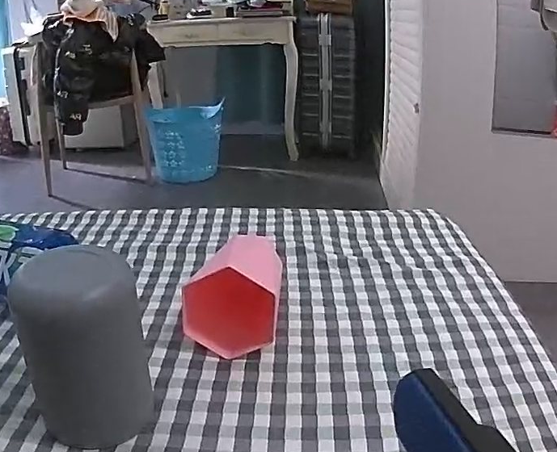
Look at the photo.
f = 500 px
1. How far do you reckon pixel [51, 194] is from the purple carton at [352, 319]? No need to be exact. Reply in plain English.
I can't find the purple carton in this picture.
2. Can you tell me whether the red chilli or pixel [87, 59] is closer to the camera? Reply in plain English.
I don't see any red chilli in this image.
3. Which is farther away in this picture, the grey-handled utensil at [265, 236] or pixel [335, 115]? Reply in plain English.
I can't spot any grey-handled utensil.
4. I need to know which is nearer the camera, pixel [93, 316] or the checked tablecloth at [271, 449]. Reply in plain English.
Weighing pixel [93, 316] against the checked tablecloth at [271, 449] for camera distance, the nearer is pixel [93, 316].
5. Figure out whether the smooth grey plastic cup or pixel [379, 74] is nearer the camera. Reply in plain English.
Between the smooth grey plastic cup and pixel [379, 74], the nearer to the camera turns out to be the smooth grey plastic cup.
